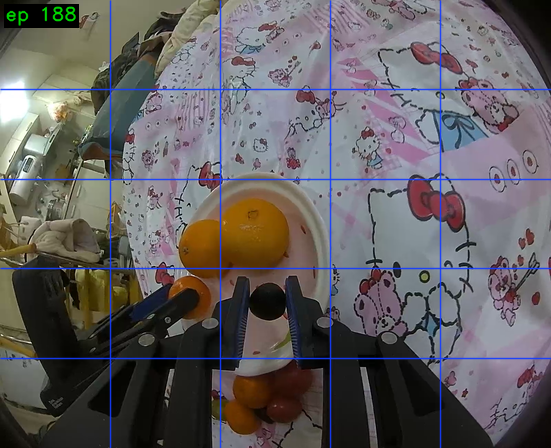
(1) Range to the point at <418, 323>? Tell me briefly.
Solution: Close to 10.1 cm.
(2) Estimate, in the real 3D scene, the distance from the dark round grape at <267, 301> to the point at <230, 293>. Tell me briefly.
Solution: approx 12.5 cm
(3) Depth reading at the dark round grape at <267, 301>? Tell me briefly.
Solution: 11.1 cm.
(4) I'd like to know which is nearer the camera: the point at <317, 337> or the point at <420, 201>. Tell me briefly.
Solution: Should be the point at <317, 337>.
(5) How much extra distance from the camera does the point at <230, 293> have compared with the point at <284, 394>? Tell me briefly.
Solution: It's 8.5 cm farther away.
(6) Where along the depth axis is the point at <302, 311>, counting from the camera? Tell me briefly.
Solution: Looks like 8.7 cm.
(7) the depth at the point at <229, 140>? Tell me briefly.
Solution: I'd say 26.3 cm.
